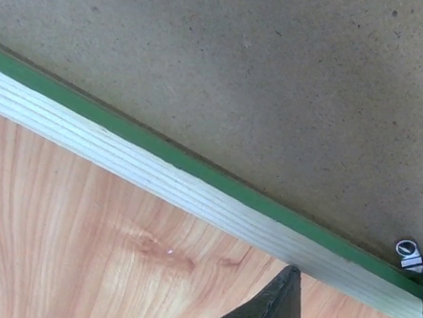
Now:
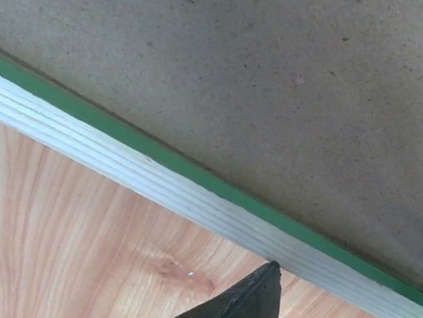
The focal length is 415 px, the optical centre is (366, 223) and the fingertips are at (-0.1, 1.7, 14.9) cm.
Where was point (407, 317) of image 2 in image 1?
[380, 296]
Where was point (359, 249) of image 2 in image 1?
[327, 223]
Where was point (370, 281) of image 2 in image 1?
[339, 257]
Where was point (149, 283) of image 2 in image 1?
[132, 262]
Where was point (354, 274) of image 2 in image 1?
[322, 250]
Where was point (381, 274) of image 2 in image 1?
[351, 251]
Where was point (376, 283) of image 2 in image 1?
[344, 259]
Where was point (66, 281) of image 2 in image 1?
[55, 258]
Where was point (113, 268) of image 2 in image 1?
[96, 246]
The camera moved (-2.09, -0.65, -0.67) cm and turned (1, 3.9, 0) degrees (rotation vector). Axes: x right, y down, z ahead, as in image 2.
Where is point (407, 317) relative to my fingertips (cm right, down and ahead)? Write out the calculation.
Match in image 1: (380, 296)
Lens distortion: small
Corrected for the turn = (380, 296) rotated by (-1, -3.9, 0) degrees = (352, 303)
Disparity in x = 352 - 407 = -55 px
Pixels from centre = 352 - 366 = -14 px
Depth = (focal length × move right - pixels from centre × move ahead) / disparity = (415 × (-2.09) - (-14) × (-0.67)) / (-55) = (-867.35 - 9.38) / (-55) = -876.73 / (-55) = 15.9 cm
Right of the camera = (x - centre x) × depth / focal length = (407 - 366) × 15.9 / 415 = 1.6 cm
Down from the camera = (y - centre y) × depth / focal length = (317 - 223) × 15.9 / 415 = 3.6 cm
Offset = (right, down, depth) - fingertips = (1.6, 3.6, 15.9) - (-0.1, 1.7, 14.9) = (1.7, 1.9, 1.0) cm
Between the fingers? no
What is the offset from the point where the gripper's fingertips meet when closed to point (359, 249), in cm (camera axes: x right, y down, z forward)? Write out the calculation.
Match in image 1: (327, 223)
Lens distortion: small
Corrected for the turn = (327, 223) rotated by (-1, -3.9, 0) degrees = (298, 230)
Disparity in x = 298 - 359 = -61 px
Pixels from centre = 298 - 366 = -68 px
Depth = (focal length × move right - pixels from centre × move ahead) / disparity = (415 × (-2.09) - (-68) × (-0.67)) / (-61) = (-867.35 - 45.56) / (-61) = -912.91 / (-61) = 15.0 cm
Right of the camera = (x - centre x) × depth / focal length = (359 - 366) × 15.0 / 415 = -0.3 cm
Down from the camera = (y - centre y) × depth / focal length = (249 - 223) × 15.0 / 415 = 0.9 cm
Offset = (right, down, depth) - fingertips = (-0.3, 0.9, 15.0) - (-0.1, 1.7, 14.9) = (-0.2, -0.8, 0.1) cm
Between the fingers? maybe
